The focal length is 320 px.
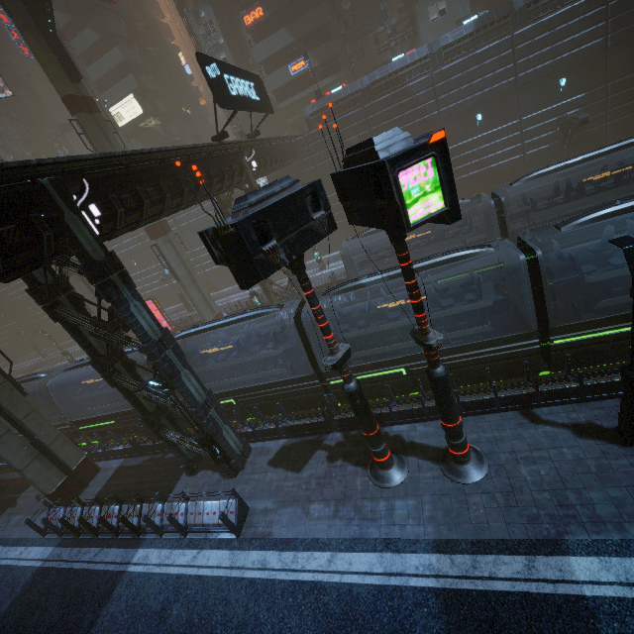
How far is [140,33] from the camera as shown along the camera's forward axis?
44.3m

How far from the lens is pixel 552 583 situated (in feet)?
22.9

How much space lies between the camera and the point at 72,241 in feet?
29.7

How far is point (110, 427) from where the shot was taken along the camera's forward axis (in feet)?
61.5

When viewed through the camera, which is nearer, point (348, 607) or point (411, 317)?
point (348, 607)

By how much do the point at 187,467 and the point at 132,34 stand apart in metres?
56.6

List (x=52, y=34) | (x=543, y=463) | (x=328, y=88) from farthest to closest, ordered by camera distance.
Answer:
(x=328, y=88)
(x=52, y=34)
(x=543, y=463)

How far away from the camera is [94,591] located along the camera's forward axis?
11.1 metres

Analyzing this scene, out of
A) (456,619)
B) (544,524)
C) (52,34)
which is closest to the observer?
(456,619)

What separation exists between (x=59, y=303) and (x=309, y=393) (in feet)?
32.5

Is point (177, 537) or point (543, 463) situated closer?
point (543, 463)

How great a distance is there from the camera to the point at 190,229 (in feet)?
125

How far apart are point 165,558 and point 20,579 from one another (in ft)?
24.1

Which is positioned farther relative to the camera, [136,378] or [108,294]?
[136,378]

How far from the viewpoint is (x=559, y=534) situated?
301 inches

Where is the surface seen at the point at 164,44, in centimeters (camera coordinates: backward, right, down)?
(-4919, -2359, -4235)

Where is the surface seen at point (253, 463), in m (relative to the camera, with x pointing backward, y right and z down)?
(-13.45, -2.71, 6.20)

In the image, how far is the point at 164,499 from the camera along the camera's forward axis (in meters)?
12.4

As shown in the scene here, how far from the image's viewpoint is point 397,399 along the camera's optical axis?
14.6 meters

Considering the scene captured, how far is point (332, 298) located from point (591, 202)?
15480 millimetres

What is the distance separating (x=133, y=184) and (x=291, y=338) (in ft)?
28.3

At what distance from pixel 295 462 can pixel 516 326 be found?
401 inches

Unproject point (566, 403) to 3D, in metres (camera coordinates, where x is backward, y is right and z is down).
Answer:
(-10.32, 8.11, 2.82)
